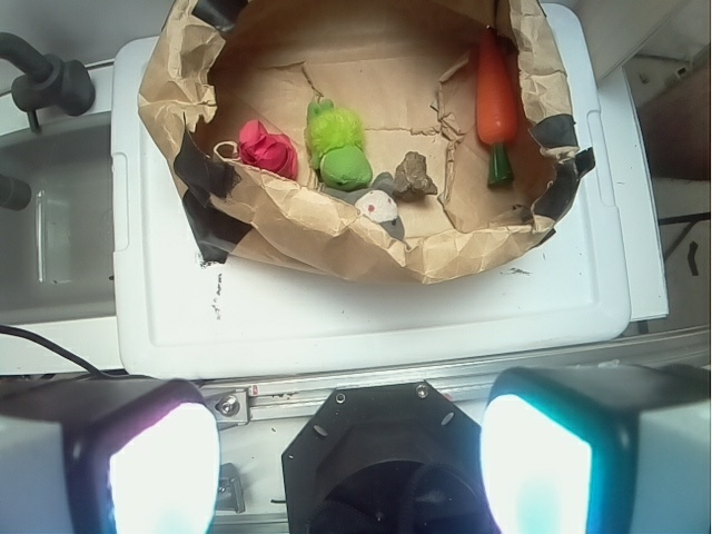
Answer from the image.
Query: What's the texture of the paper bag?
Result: Crumpled and creased
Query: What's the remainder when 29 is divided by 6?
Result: 5
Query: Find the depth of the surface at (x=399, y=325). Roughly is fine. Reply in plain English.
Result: The camera is 0.29 meters from the surface at (x=399, y=325).
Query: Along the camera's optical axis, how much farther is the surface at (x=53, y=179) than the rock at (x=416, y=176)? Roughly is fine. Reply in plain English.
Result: Close to 0.05 meters.
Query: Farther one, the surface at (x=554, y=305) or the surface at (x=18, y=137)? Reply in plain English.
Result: The surface at (x=18, y=137) is the more distant one.
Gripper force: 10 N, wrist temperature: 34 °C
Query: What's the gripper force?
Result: 10 N
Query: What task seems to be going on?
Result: Picking small objects from a bag
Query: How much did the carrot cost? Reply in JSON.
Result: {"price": null, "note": "can't tell from the photo"}
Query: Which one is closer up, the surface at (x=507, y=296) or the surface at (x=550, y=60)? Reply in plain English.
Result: The surface at (x=550, y=60), by the look of it.
